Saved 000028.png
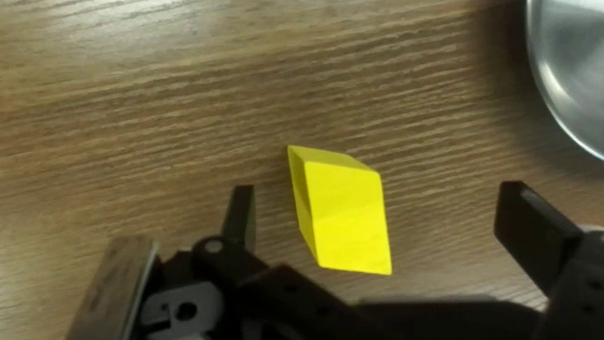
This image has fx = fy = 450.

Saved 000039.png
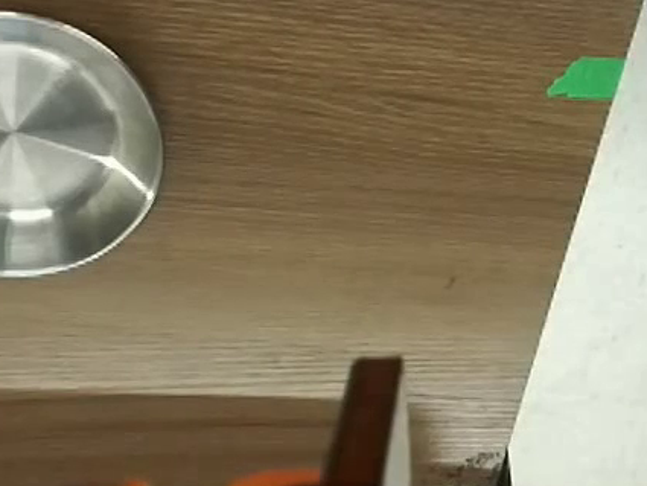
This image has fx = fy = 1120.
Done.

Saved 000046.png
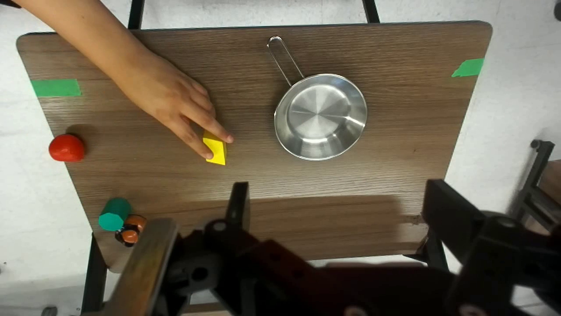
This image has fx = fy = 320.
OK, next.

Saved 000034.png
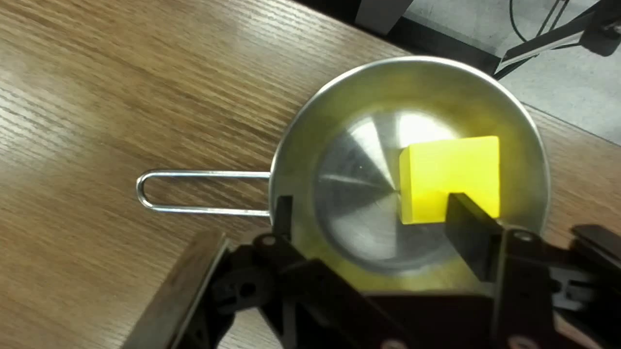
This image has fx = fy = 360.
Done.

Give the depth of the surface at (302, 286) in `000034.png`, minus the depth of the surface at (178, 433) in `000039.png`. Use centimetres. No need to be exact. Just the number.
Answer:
-58
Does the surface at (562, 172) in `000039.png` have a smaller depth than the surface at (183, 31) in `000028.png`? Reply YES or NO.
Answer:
NO.
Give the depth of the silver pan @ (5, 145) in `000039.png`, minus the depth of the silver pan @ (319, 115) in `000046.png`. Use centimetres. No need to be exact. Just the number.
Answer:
9
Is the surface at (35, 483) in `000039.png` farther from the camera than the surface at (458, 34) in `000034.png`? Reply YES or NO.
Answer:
NO.
